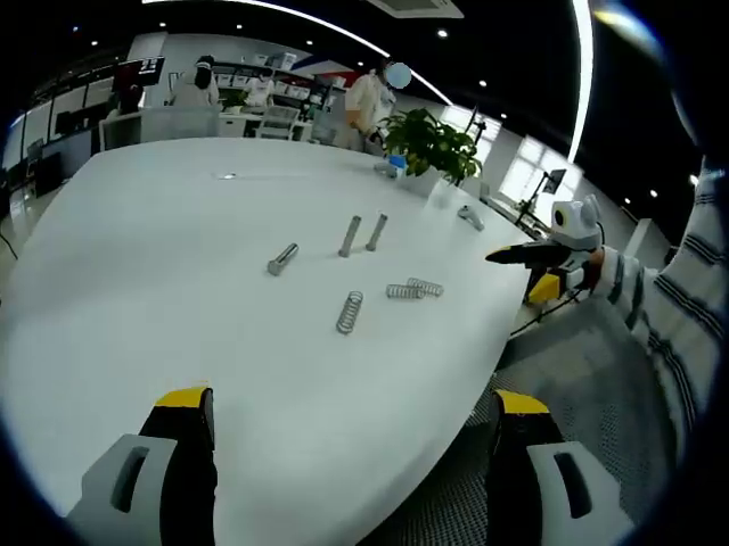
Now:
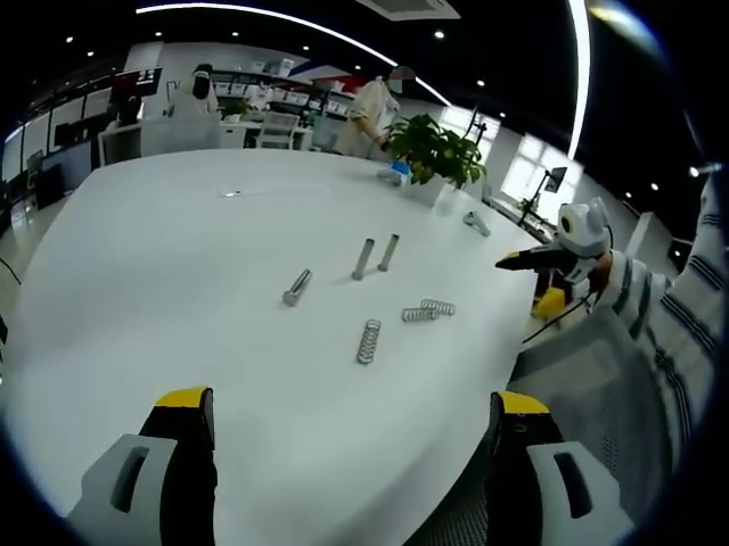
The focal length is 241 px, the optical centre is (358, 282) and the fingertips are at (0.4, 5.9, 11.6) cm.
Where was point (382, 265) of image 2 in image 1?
[369, 245]
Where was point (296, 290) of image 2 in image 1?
[282, 260]
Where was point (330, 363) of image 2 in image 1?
[310, 330]
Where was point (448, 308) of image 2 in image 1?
[435, 289]
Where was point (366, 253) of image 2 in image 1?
[352, 230]
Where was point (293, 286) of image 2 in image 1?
[278, 256]
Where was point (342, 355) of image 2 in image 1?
[322, 323]
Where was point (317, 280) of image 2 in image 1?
[303, 254]
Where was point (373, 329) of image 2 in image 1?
[355, 300]
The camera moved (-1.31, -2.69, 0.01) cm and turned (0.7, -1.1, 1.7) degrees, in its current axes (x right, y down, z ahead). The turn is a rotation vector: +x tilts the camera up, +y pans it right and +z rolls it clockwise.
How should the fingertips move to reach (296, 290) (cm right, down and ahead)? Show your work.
In image 1: (282, 260)
Lens distortion: small
Without the rotation = (282, 260) rotated by (-0.7, 1.1, -1.7) degrees = (287, 265)
Disparity in y = 265 - 290 = -25 px
Pixels from centre = 265 - 282 = -17 px
Depth = (focal length * move down - pixels from centre * move ahead) / disparity = (241 * (-2.69) - (-17) * 0.01) / (-25) = (-648.29 - (-0.17)) / (-25) = -648.12 / (-25) = 25.9 cm
Right of the camera = (x - centre x) * depth / focal length = (296 - 358) * 25.9 / 241 = -6.7 cm
Down from the camera = (y - centre y) * depth / focal length = (290 - 282) * 25.9 / 241 = 0.9 cm
From the fingertips = (right, down, depth) - fingertips = (-6.7, 0.9, 25.9) - (0.4, 5.9, 11.6) = (-7.1, -5.0, 14.3) cm
If I closed now, would that point be between the fingertips? no
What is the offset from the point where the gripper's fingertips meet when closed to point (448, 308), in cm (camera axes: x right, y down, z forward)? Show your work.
In image 1: (435, 289)
Lens distortion: too large to triangulate
Estimated depth ~ 32.5 cm
Right of the camera ~ 12.7 cm
Down from the camera ~ 3.7 cm
From the fingertips = (right, down, depth) - fingertips = (12.7, 3.7, 32.5) - (0.4, 5.9, 11.6) = (12.3, -2.2, 20.9) cm
If I closed now, would that point be between the fingertips? no
